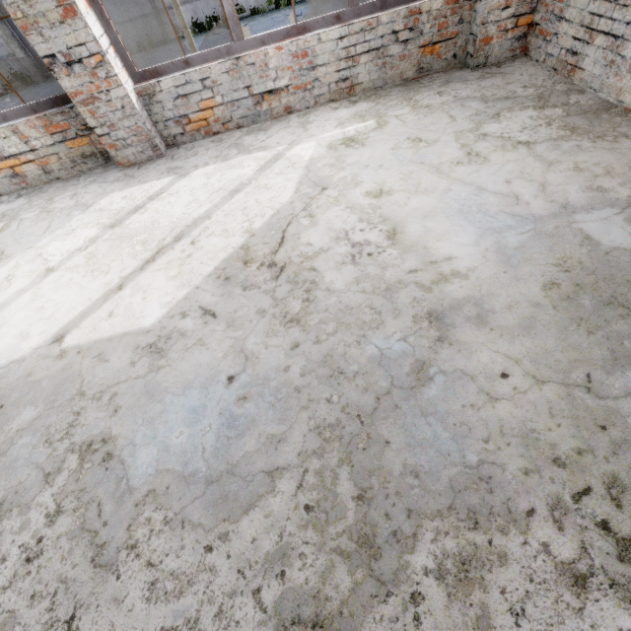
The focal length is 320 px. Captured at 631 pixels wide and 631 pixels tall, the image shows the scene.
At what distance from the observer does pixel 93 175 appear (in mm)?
4098

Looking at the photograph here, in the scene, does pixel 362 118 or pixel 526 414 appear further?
pixel 362 118

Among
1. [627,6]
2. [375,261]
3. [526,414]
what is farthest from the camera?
[627,6]

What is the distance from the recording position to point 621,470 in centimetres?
132

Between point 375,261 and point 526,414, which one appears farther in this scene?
point 375,261

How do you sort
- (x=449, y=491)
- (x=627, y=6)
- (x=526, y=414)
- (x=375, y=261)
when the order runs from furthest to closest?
(x=627, y=6) → (x=375, y=261) → (x=526, y=414) → (x=449, y=491)

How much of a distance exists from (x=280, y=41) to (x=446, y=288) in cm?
347

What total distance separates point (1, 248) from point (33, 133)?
148cm

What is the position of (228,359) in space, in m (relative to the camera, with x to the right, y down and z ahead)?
(-0.56, 0.28, 2.02)

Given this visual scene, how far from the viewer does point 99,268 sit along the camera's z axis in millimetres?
2867

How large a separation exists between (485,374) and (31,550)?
2.48m

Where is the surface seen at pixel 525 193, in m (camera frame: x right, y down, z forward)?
(1.59, -0.92, 2.39)

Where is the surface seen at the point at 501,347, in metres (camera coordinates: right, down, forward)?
(1.02, 0.18, 1.73)

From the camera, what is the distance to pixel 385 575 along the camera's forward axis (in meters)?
1.27

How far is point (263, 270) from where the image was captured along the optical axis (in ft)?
8.01

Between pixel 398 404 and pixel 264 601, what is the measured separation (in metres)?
1.02

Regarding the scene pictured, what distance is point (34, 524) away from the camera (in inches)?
65.0

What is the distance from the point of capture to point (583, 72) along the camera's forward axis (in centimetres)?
307

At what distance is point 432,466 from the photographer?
4.79 ft

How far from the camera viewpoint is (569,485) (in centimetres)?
133

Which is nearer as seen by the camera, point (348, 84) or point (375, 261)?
point (375, 261)

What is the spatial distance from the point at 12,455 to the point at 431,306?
2717 millimetres

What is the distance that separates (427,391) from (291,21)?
50.3ft
